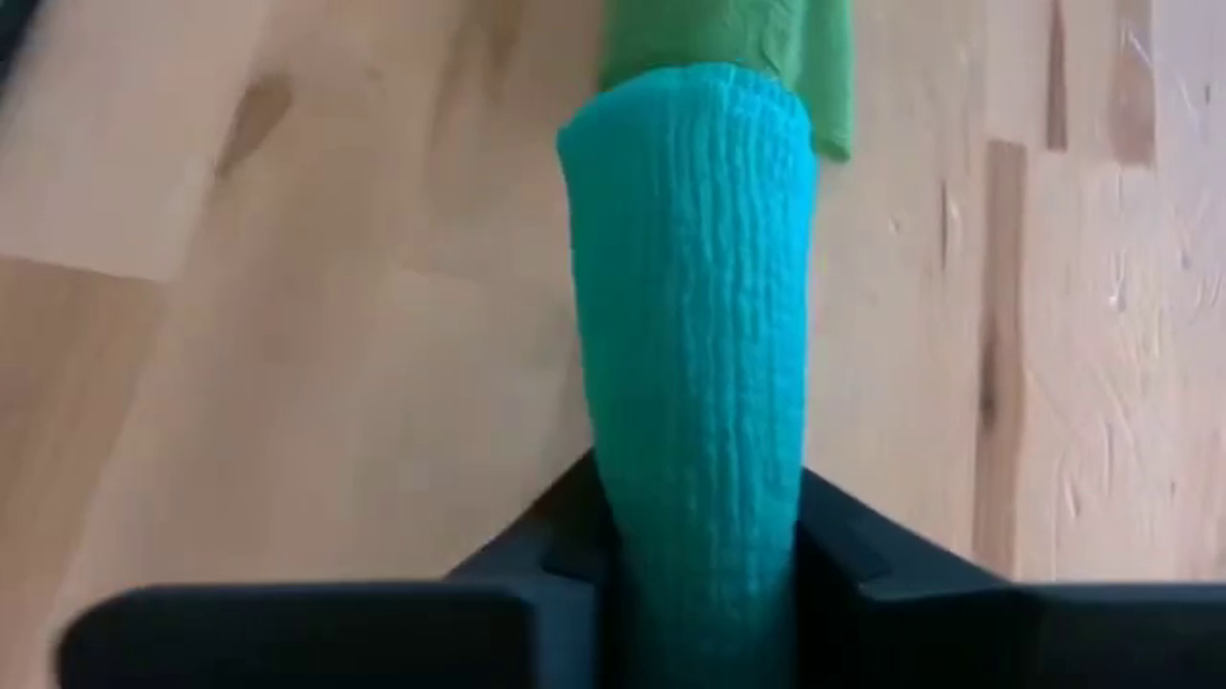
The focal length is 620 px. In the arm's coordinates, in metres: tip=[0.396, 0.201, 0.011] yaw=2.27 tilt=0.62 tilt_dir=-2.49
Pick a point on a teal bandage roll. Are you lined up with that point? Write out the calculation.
Teal bandage roll: pixel (694, 326)
Spot straight below the gripper: (684, 451)
Gap right in the image ≈ -0.004 m
Gap up in the image ≈ 0.009 m
Image right, in the arm's axes = (cos(yaw), sin(yaw)) = (cos(2.27), sin(2.27)) = (-0.644, 0.765)
Image up, in the arm's axes = (-sin(yaw), cos(yaw)) = (-0.765, -0.644)
Move = gap right × image right + gap up × image up = -0.004 × (-0.644, 0.765) + 0.009 × (-0.765, -0.644) = (-0.004, -0.009) m
Goal = tip + move = (0.396, 0.201) + (-0.004, -0.009) = (0.392, 0.192) m
Distance to move = √((-0.004)² + (-0.009)²) = 0.010 m
Lined up (within 0.02 m)? 0.010 < 0.02, so yes
